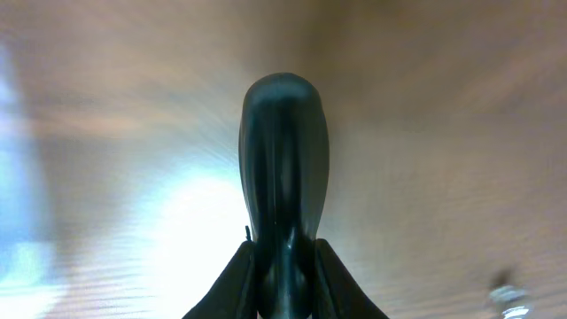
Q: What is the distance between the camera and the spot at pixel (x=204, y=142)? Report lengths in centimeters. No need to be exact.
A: About 16 centimeters.
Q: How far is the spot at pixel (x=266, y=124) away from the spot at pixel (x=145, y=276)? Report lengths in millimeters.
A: About 158 millimeters.
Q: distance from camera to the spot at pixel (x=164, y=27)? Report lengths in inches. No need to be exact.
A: About 6 inches.
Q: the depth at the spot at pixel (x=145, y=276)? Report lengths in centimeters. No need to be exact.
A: About 18 centimeters.
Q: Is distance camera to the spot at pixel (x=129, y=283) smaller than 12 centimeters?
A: No.
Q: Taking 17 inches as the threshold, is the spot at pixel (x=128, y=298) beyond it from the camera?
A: No.
